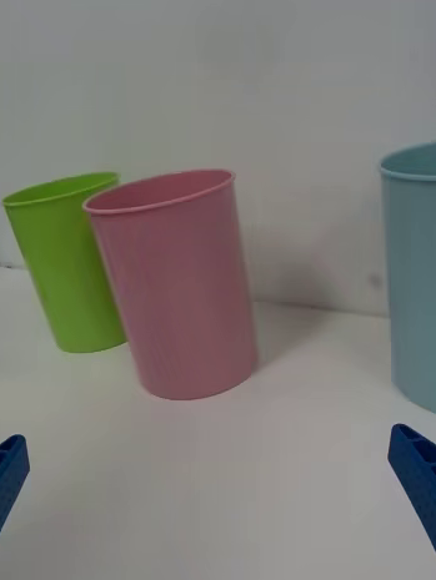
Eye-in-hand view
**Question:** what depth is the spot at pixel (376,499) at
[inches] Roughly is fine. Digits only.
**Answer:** 14

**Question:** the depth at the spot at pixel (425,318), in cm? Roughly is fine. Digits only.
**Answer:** 39

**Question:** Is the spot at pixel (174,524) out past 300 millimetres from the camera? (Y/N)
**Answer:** Y

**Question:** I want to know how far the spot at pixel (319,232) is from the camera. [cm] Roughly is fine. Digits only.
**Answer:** 61

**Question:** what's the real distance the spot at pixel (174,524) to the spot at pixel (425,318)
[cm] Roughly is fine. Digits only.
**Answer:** 26

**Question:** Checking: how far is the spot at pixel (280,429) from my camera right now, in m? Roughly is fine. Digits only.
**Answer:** 0.45

